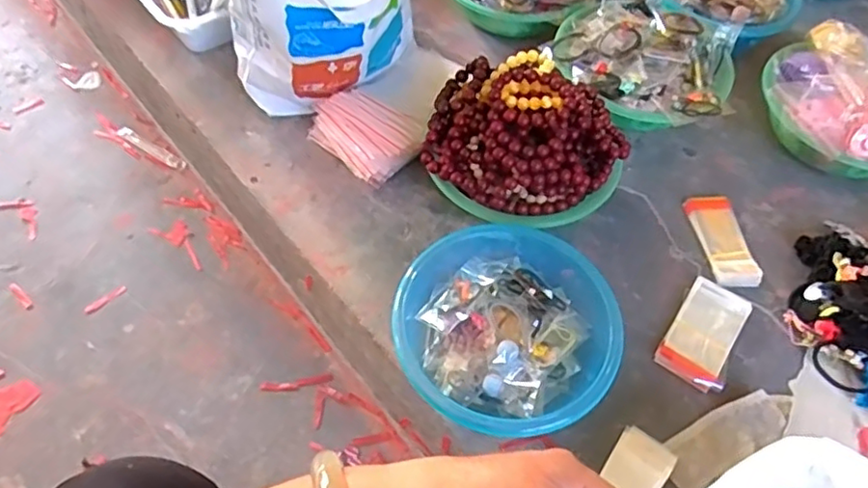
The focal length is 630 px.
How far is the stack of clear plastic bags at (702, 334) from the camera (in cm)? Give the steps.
Edges: (730, 291), (683, 379)
True size: about 11.1 cm
Size in the image = sqrt((730 - 683)^2 + (379 - 291)^2) = 100 px
Distance = focal length * true size / size in the image = 630 * 11.1 / 100 = 69.9 cm
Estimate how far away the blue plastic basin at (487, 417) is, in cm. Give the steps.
Edges: (390, 327), (624, 327)
True size: about 24.7 cm
Size in the image = 624 - 390 = 234 px
Distance = focal length * true size / size in the image = 630 * 24.7 / 234 = 66.5 cm
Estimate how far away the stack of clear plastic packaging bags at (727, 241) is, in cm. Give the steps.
Edges: (701, 196), (744, 287)
True size: about 12.5 cm
Size in the image = sqrt((744 - 701)^2 + (287 - 196)^2) = 101 px
Distance = focal length * true size / size in the image = 630 * 12.5 / 101 = 78.0 cm
